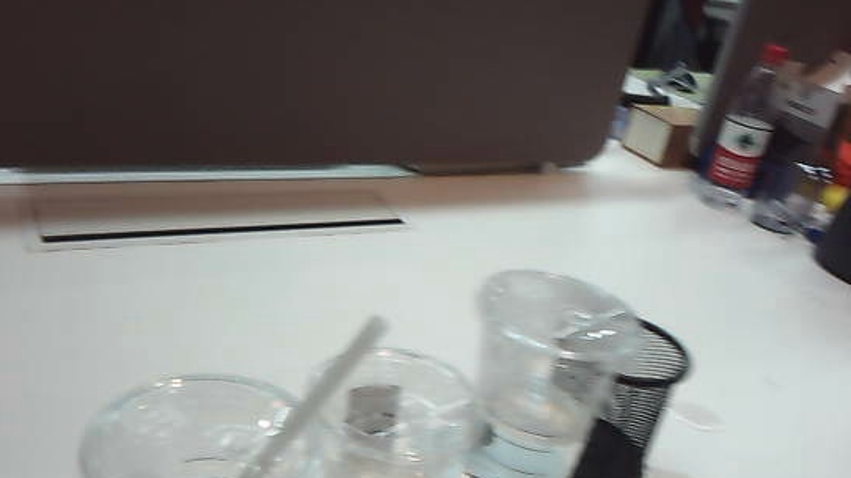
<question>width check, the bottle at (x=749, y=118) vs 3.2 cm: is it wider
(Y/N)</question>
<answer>Y</answer>
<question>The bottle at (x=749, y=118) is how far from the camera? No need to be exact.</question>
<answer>108 cm</answer>
